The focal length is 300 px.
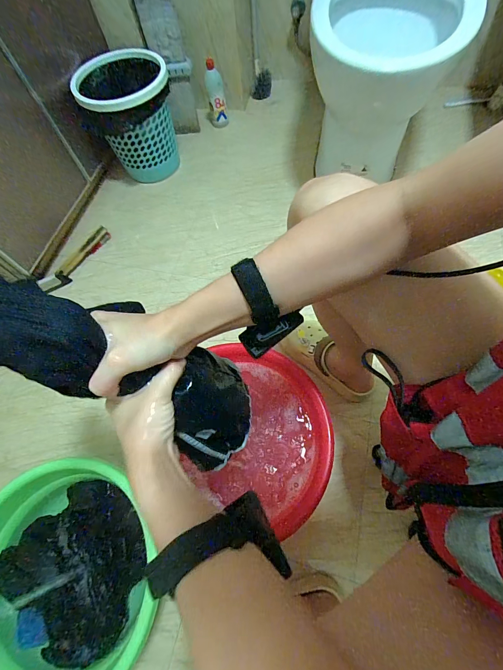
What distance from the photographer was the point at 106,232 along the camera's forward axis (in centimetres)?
93.1

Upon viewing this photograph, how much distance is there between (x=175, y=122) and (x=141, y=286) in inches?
23.73

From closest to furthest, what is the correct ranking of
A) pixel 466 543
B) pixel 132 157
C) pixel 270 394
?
pixel 466 543 < pixel 270 394 < pixel 132 157

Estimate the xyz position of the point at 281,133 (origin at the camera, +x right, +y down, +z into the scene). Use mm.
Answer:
(113, -763, 1139)

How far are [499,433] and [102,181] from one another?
1.166 m

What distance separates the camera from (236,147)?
1103 millimetres

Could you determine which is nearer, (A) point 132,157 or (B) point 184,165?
(A) point 132,157

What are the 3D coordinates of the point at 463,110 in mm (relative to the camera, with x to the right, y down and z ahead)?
(727, -772, 1031)

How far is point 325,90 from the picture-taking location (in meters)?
0.700

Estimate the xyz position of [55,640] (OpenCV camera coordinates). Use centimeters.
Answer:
(-31.6, 49.2, 48.3)

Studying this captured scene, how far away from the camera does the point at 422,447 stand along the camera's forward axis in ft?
1.103

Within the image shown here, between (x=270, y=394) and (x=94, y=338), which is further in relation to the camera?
(x=270, y=394)

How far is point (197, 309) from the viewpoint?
0.272 metres

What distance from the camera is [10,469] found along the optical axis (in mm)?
686

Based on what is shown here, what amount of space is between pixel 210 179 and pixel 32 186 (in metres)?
0.554

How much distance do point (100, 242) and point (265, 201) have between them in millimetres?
531

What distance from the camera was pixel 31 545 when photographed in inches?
21.82

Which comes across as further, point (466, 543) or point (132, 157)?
point (132, 157)

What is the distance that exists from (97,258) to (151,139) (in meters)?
0.389

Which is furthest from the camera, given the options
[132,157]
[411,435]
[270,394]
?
[132,157]

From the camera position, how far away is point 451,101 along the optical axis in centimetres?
101.3

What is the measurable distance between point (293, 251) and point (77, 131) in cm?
91.8

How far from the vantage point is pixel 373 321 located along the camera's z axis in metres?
0.384
